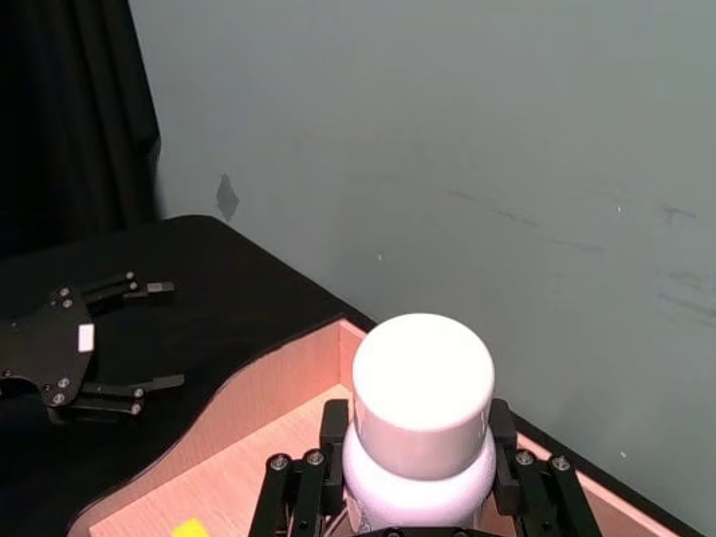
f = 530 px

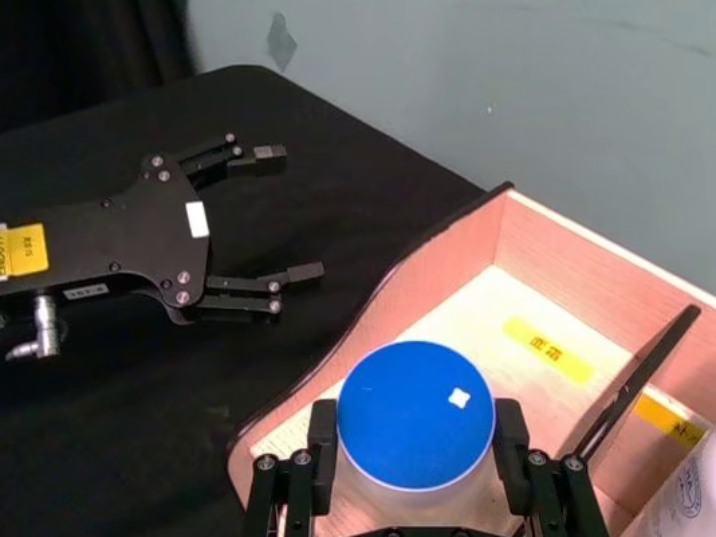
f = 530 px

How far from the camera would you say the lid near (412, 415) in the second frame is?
15.5cm
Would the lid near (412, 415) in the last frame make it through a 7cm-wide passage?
Yes
